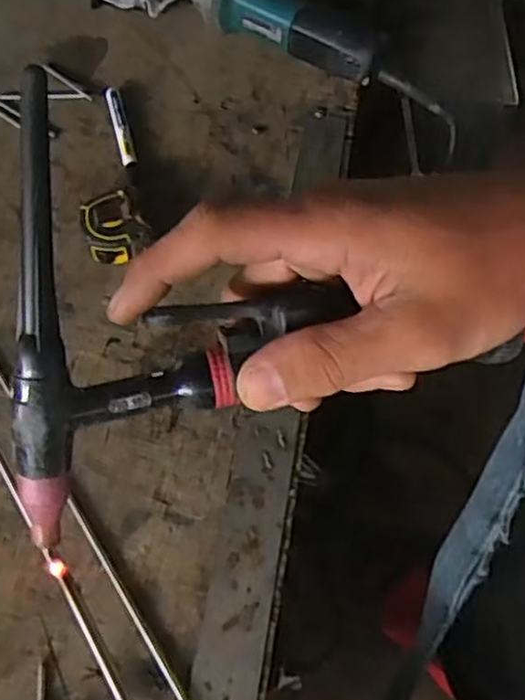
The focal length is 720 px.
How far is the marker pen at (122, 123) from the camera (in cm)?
77.9
